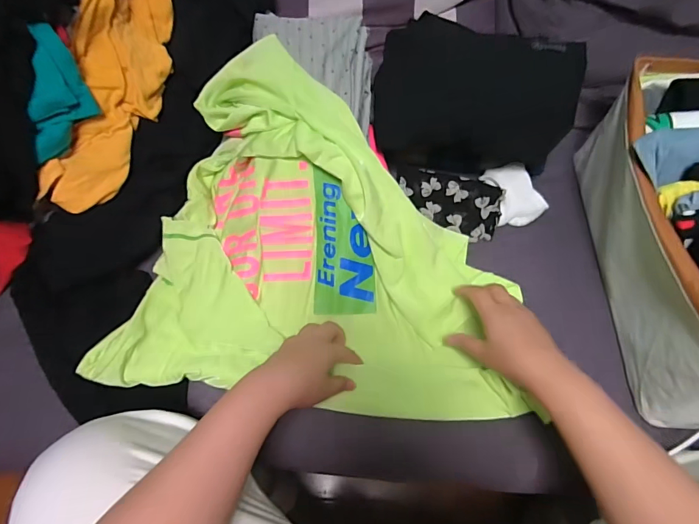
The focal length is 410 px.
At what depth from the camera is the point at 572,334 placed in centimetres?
61.8

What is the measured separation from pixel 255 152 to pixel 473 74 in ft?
1.20

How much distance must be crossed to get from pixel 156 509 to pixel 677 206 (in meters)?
0.64

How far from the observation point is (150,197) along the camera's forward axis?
63.0cm

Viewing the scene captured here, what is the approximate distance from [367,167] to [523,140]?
0.28 metres

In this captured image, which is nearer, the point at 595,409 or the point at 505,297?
the point at 595,409

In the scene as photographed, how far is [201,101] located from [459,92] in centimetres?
39.8

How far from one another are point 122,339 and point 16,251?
0.21 metres

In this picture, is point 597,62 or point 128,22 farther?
point 597,62

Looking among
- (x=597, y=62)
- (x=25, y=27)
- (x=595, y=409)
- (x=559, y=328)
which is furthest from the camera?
(x=597, y=62)

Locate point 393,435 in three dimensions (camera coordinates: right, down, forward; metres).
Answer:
(0.058, 0.231, 0.545)

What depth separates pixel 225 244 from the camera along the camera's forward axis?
0.61 m

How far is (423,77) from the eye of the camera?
25.20 inches

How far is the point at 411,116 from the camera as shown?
0.66 m

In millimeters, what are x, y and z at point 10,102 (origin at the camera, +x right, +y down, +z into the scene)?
(-404, -190, 489)

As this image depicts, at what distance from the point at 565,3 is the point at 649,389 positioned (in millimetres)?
603

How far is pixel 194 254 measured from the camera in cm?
59.8

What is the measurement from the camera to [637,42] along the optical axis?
79.8 cm

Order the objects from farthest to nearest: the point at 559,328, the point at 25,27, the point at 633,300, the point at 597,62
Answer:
the point at 597,62 → the point at 559,328 → the point at 633,300 → the point at 25,27

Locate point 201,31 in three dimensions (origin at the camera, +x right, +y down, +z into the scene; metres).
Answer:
(-0.236, -0.365, 0.653)

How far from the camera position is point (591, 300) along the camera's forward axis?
61.9cm

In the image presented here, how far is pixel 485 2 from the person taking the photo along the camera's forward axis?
0.73 metres

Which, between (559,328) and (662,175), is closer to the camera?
(662,175)
